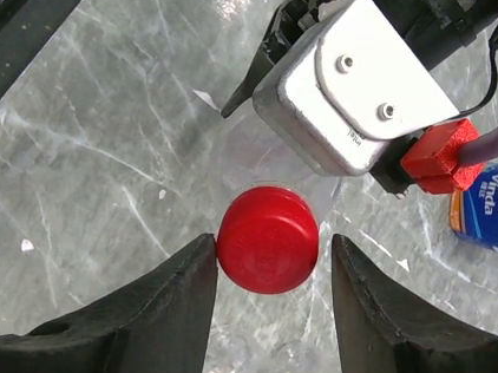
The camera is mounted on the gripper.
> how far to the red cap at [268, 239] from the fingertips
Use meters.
about 0.007 m
